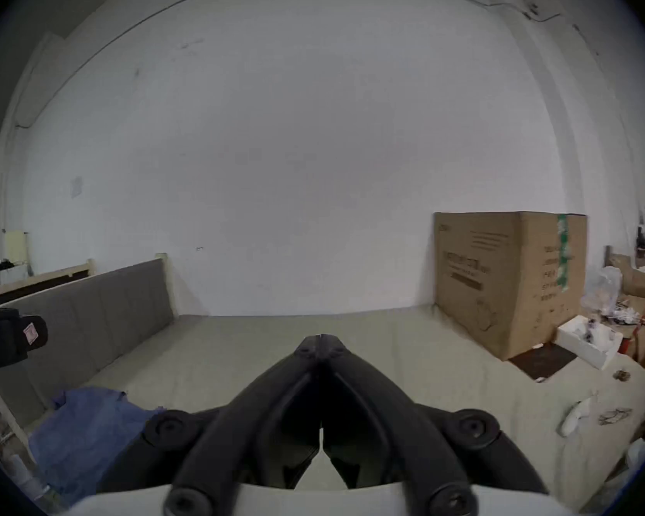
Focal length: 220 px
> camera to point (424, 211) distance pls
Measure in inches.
It's 41.1 inches away.
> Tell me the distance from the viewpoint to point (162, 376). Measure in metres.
0.563 metres or so.
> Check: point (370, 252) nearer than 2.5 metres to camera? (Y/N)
Y
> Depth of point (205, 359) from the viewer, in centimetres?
It's roughly 70.4 centimetres from the lens.
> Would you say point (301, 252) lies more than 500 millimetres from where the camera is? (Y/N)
Y
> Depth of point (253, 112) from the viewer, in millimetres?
Approximately 951 millimetres.
